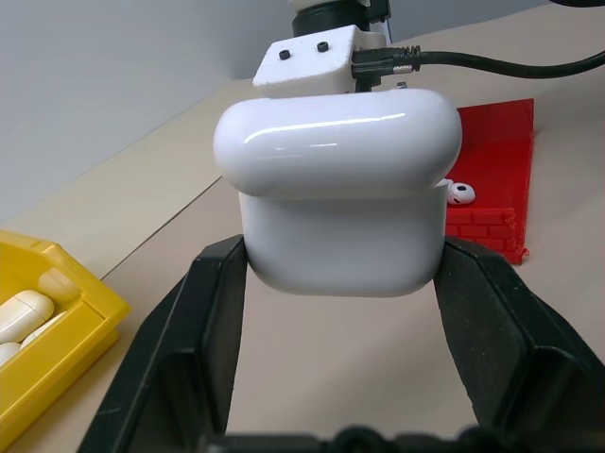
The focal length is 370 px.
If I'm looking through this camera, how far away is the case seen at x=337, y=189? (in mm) 72 mm.
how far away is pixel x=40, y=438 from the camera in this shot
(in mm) 194 mm.
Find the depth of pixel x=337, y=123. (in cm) 6.8 cm.
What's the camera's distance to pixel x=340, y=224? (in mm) 86 mm.
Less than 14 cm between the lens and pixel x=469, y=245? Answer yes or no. Yes.
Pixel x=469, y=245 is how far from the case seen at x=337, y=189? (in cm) 3.6 cm.
